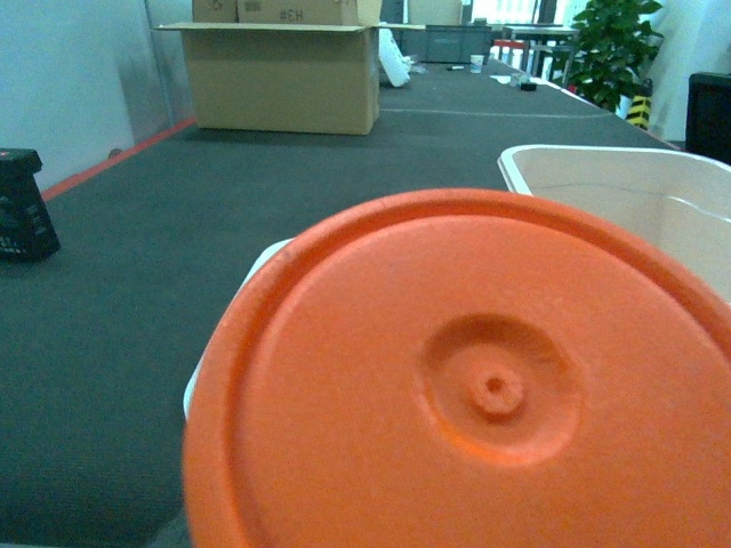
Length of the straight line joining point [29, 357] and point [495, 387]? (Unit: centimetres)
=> 50.5 centimeters
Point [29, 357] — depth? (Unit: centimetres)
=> 43.8 centimeters
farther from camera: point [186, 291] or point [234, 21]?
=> point [234, 21]
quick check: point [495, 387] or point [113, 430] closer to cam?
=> point [495, 387]
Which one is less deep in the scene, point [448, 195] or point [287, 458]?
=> point [287, 458]
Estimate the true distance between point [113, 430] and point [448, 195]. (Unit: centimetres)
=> 37.7 centimeters
